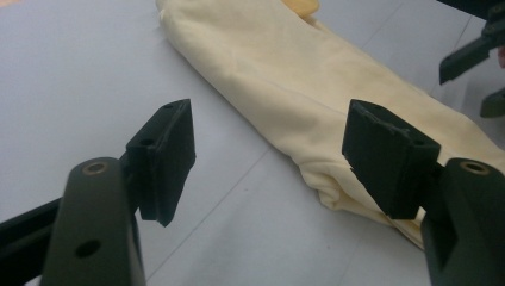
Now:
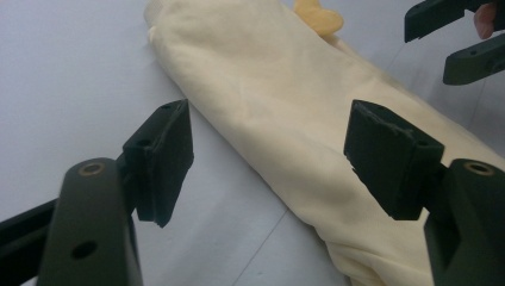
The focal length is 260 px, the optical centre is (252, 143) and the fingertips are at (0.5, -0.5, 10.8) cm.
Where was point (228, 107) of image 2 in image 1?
[222, 63]
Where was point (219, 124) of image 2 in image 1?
[215, 79]
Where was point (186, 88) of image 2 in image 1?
[189, 53]
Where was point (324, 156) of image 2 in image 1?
[296, 97]
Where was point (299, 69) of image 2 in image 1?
[280, 40]
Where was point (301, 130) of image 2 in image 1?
[281, 84]
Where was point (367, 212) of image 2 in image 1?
[327, 134]
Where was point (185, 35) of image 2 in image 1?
[188, 12]
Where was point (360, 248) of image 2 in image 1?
[322, 162]
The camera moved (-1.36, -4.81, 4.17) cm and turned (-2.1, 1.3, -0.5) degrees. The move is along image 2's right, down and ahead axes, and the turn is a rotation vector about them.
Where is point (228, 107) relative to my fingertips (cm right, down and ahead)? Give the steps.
In image 1: (222, 63)
Lens distortion: small
Corrected for the turn = (222, 63) rotated by (2.1, -1.3, 0.5) degrees = (216, 52)
Disparity in y = 52 - 107 = -55 px
Pixels from centre = 52 - 143 = -91 px
Depth = (focal length * move down - pixels from centre * move ahead) / disparity = (260 * (-4.81) - (-91) * 4.17) / (-55) = (-1250.6 - (-379.47)) / (-55) = -871.13 / (-55) = 15.8 cm
Right of the camera = (x - centre x) * depth / focal length = (228 - 252) * 15.8 / 260 = -1.5 cm
Down from the camera = (y - centre y) * depth / focal length = (107 - 143) * 15.8 / 260 = -2.2 cm
Offset = (right, down, depth) - fingertips = (-1.5, -2.2, 15.8) - (0.5, -0.5, 10.8) = (-2.0, -1.7, 5.0) cm
Is that point where the fingertips would close? no
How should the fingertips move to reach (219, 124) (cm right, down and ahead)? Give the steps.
In image 1: (215, 79)
Lens distortion: small
Corrected for the turn = (215, 79) rotated by (2.1, -1.3, 0.5) degrees = (209, 68)
Disparity in y = 68 - 124 = -56 px
Pixels from centre = 68 - 143 = -75 px
Depth = (focal length * move down - pixels from centre * move ahead) / disparity = (260 * (-4.81) - (-75) * 4.17) / (-56) = (-1250.6 - (-312.75)) / (-56) = -937.85 / (-56) = 16.7 cm
Right of the camera = (x - centre x) * depth / focal length = (219 - 252) * 16.7 / 260 = -2.1 cm
Down from the camera = (y - centre y) * depth / focal length = (124 - 143) * 16.7 / 260 = -1.2 cm
Offset = (right, down, depth) - fingertips = (-2.1, -1.2, 16.7) - (0.5, -0.5, 10.8) = (-2.6, -0.7, 5.9) cm
Is that point where the fingertips would close? no
